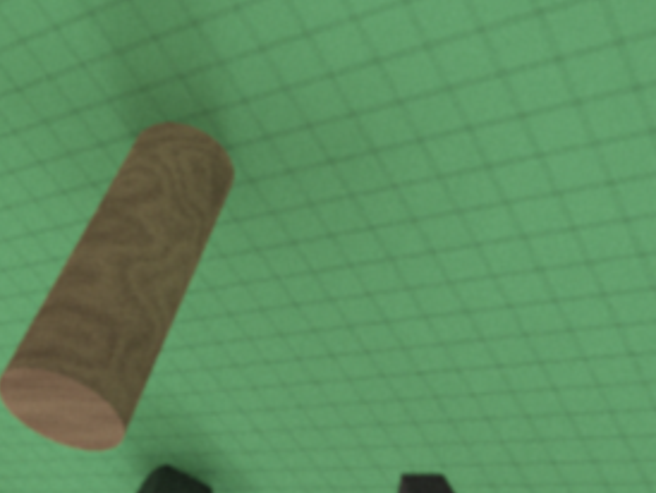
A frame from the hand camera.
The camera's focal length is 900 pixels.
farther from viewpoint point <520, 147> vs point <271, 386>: point <271, 386>
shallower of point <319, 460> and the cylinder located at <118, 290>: cylinder located at <118, 290>
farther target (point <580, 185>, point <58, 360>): point <580, 185>
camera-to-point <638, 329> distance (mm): 240
